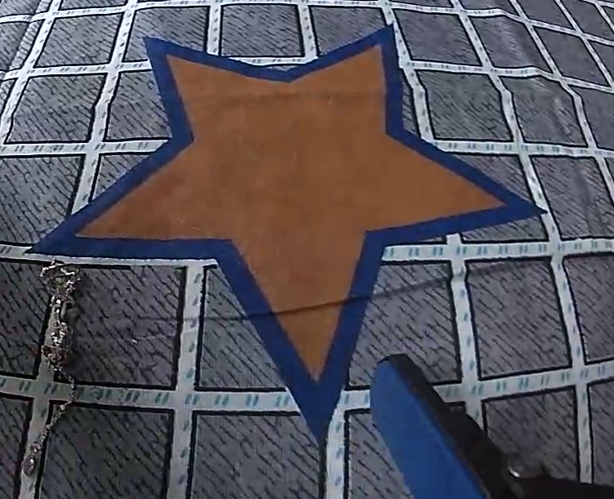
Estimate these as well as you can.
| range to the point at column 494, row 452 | 0.082 m |
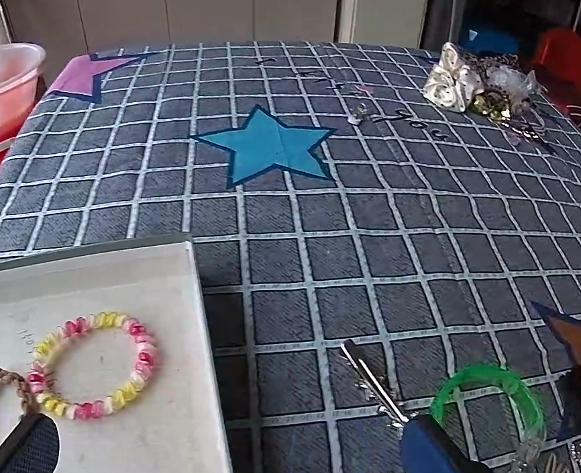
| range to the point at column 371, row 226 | 0.302 m |
